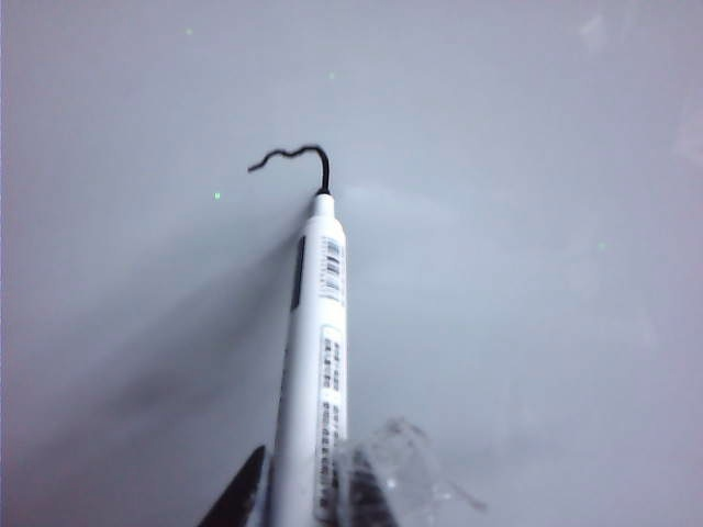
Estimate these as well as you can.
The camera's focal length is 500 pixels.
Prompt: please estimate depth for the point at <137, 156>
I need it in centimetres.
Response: 18.3 centimetres

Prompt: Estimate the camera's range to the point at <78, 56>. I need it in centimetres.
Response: 17.7 centimetres

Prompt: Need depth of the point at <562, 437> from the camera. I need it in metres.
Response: 0.180 metres

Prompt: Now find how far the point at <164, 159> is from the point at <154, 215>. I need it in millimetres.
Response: 22 millimetres

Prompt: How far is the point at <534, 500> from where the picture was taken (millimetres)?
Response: 193 millimetres

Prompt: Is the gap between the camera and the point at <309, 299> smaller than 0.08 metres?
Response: no

